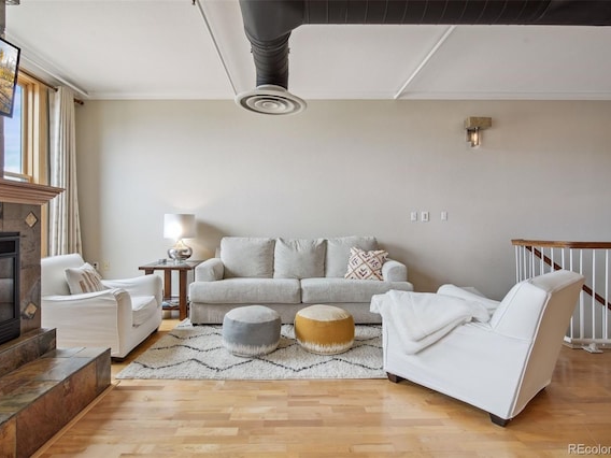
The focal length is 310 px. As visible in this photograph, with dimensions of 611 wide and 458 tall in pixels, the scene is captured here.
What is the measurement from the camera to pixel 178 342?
2757mm

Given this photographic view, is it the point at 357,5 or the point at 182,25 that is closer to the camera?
the point at 357,5

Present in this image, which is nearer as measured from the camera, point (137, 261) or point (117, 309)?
point (117, 309)

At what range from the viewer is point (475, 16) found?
6.33ft

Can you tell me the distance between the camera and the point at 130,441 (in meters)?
1.53

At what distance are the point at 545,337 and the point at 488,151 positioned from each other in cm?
305

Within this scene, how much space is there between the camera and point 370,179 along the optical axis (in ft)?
13.3

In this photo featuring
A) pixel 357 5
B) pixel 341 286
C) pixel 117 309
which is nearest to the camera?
pixel 357 5

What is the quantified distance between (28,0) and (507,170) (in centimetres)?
514

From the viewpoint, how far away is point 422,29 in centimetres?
265

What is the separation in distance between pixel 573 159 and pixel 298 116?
11.8ft

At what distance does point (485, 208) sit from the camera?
4094 mm

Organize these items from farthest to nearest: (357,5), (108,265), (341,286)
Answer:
(108,265) → (341,286) → (357,5)

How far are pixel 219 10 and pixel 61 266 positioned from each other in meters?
2.43

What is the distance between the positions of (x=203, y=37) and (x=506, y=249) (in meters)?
4.23

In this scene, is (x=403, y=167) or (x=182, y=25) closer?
(x=182, y=25)

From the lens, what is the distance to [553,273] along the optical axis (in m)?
1.80

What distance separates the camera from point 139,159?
3925mm

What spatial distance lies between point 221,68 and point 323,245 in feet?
7.51

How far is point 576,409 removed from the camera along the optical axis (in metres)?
1.91

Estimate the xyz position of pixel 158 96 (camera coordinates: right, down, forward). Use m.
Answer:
(-1.88, -1.70, 3.88)

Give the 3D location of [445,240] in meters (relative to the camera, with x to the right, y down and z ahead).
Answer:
(1.81, 0.15, 4.09)

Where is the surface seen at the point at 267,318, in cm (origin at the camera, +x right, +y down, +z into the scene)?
(-31, 72, 248)
